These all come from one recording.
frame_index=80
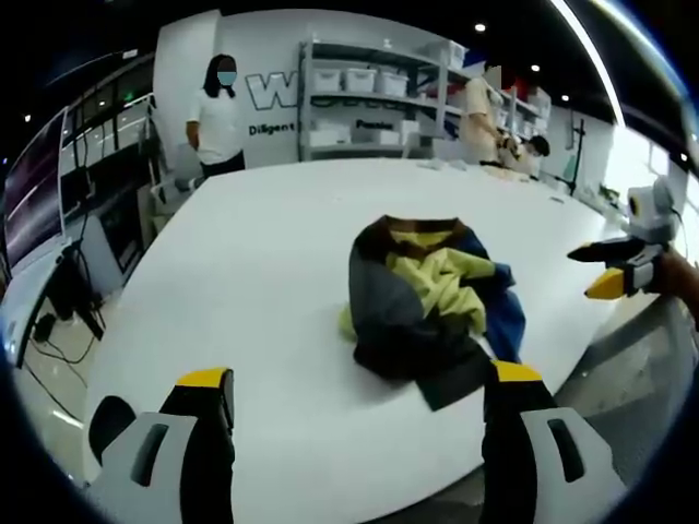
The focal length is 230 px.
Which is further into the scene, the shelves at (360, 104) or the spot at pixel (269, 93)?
shelves at (360, 104)
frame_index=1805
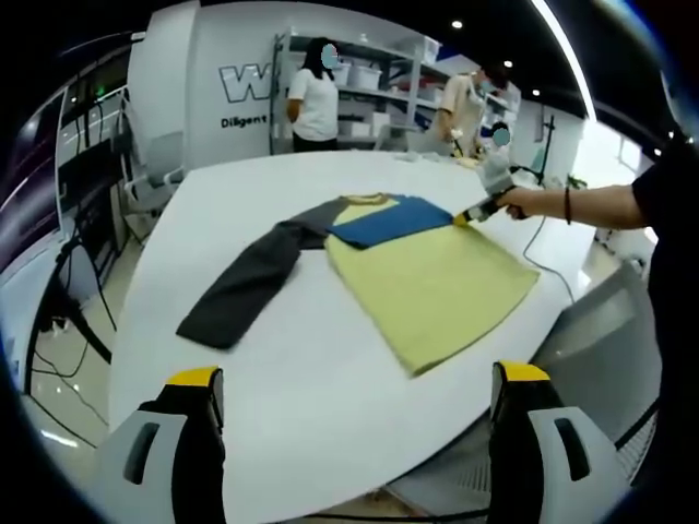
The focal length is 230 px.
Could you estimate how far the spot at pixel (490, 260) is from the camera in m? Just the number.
0.396
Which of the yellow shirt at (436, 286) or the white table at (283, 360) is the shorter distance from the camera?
white table
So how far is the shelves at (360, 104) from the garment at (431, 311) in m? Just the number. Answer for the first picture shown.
2.916
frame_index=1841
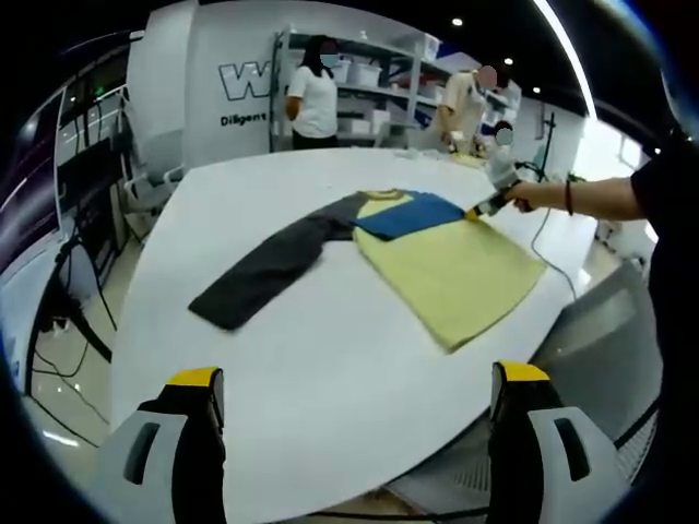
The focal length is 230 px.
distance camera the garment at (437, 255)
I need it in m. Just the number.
0.380
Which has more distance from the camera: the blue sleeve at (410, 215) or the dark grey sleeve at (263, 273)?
blue sleeve
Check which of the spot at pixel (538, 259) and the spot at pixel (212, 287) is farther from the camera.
spot at pixel (538, 259)
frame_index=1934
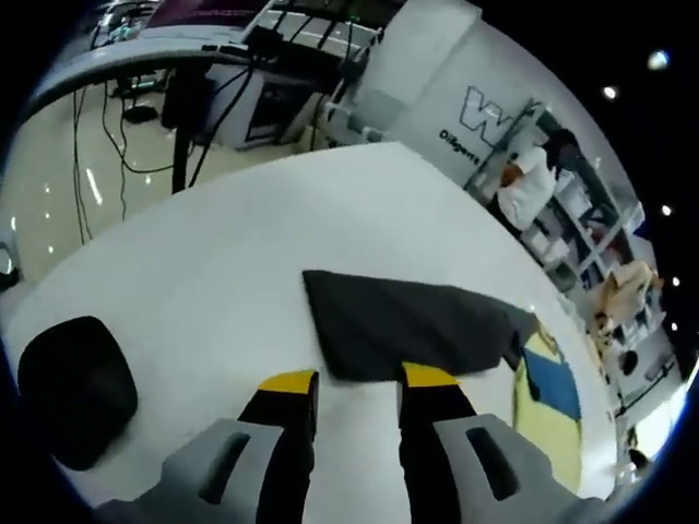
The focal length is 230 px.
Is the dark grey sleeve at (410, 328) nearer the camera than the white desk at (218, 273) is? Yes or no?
no
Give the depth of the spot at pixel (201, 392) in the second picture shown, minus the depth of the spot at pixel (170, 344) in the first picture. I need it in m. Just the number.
-0.135
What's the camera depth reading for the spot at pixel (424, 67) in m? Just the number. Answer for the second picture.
1.997
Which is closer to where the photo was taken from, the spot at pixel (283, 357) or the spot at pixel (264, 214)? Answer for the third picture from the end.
spot at pixel (283, 357)
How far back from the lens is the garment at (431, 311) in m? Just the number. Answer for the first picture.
0.236
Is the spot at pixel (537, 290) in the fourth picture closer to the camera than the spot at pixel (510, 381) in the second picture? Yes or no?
no
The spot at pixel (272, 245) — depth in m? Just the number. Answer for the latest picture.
0.181
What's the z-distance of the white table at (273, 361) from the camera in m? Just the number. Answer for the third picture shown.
0.209
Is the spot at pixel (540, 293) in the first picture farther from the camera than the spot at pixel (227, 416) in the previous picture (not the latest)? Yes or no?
yes
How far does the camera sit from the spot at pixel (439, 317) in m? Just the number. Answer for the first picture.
0.235
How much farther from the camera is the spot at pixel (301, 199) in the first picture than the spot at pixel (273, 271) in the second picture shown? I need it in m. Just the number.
0.285
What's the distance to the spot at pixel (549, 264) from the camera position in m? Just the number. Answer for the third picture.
0.401
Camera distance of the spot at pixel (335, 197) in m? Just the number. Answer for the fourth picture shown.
0.287
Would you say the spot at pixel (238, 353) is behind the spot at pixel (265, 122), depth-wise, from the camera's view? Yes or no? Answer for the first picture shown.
no
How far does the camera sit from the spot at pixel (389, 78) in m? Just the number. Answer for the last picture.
1.680
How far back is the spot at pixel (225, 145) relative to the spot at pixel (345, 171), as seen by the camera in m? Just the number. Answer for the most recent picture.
1.260
